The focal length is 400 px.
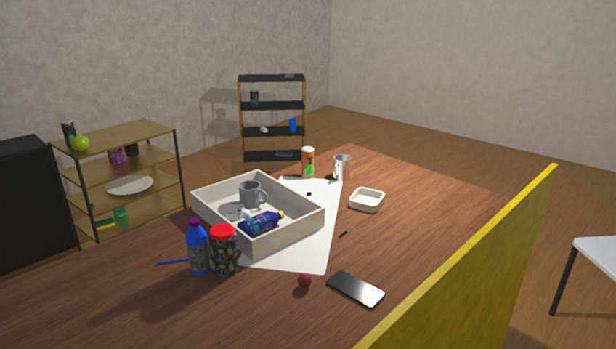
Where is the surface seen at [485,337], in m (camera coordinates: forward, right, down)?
(1.501, 0.659, 0.603)

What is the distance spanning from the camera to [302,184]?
1.695 meters

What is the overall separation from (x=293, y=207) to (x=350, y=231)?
0.812 feet

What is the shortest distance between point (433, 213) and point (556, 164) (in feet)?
1.537

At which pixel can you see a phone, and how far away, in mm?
(355, 289), 1116 mm

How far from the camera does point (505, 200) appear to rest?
1590 millimetres

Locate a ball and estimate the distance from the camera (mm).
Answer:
[304, 280], 1110 mm

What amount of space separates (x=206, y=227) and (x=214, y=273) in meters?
0.267

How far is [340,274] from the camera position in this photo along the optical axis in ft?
3.840

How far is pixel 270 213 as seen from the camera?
4.451 ft

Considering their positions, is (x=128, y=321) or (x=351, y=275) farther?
(x=351, y=275)

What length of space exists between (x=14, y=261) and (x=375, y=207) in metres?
2.155

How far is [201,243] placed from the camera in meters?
1.132

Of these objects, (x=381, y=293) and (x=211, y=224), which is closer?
(x=381, y=293)

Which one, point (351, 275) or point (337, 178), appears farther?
point (337, 178)

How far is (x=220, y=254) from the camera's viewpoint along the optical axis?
1124 mm

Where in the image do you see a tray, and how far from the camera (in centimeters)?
(367,200), 157.3 centimeters

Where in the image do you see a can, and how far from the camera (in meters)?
[232,211], 1.422 meters

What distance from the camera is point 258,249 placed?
1.230 meters

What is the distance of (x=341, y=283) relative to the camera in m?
1.137

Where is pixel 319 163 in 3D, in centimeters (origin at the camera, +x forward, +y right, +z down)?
(188.3, 5.6, -4.9)
